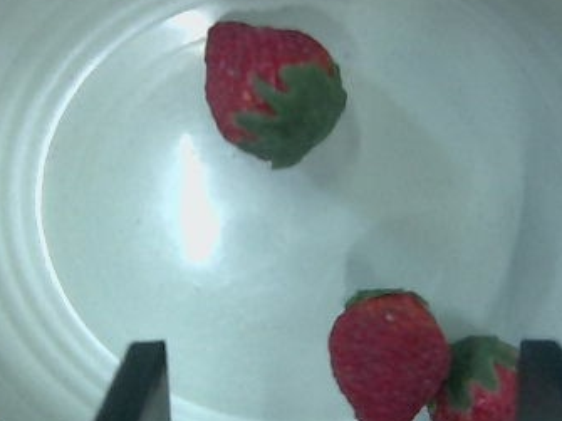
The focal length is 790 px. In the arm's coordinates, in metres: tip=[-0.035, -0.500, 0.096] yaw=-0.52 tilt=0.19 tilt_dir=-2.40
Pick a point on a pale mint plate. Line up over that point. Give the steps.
Pale mint plate: at (78, 215)
Going straight down, the gripper lands at: (346, 245)
Offset right in the image ≈ -0.073 m
Offset up in the image ≈ 0.009 m
Image right, in the arm's axes = (cos(yaw), sin(yaw)) = (cos(-0.52), sin(-0.52)) = (0.868, -0.497)
Image up, in the arm's axes = (-sin(yaw), cos(yaw)) = (0.497, 0.868)
Move = offset right · image right + offset up · image up = -0.073 · (0.868, -0.497) + 0.009 · (0.497, 0.868) = (-0.059, 0.044) m
Goal = tip + move = (-0.035, -0.500) + (-0.059, 0.044) = (-0.094, -0.456) m
Length of the move = √((-0.059)² + 0.044²) = 0.074 m
Lined up before the move (within 0.02 m)? 0.074 ≥ 0.02, so no
